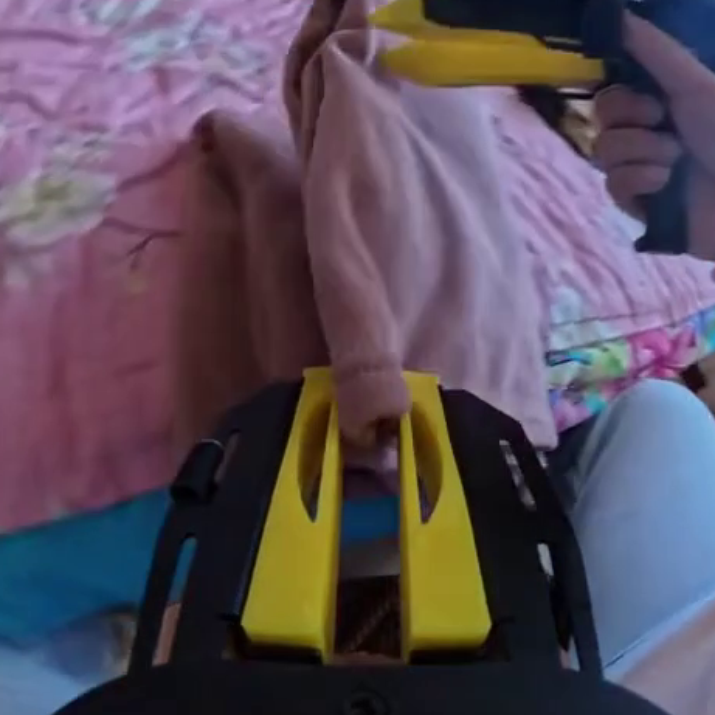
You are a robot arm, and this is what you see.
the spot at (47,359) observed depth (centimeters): 21
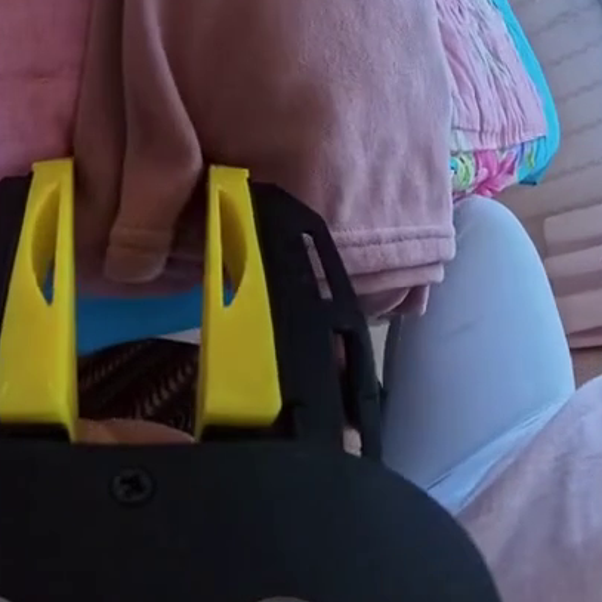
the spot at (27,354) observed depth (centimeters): 6
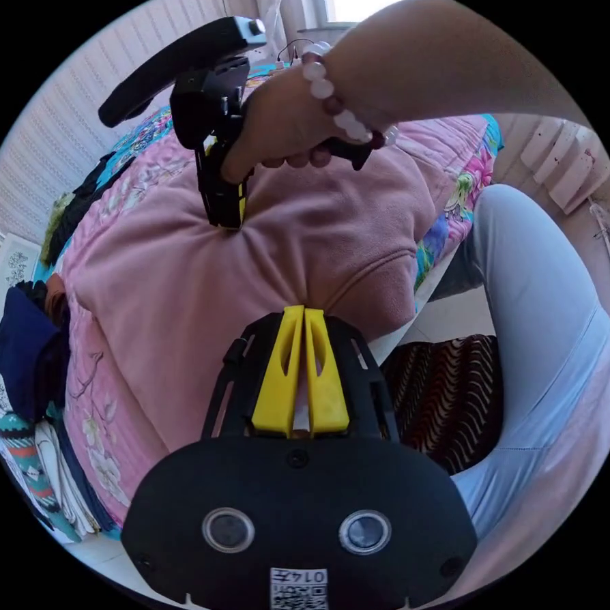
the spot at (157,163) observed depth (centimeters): 29
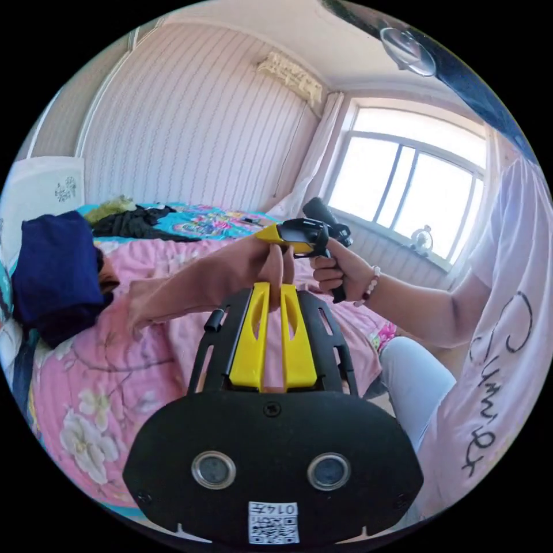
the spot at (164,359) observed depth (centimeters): 23
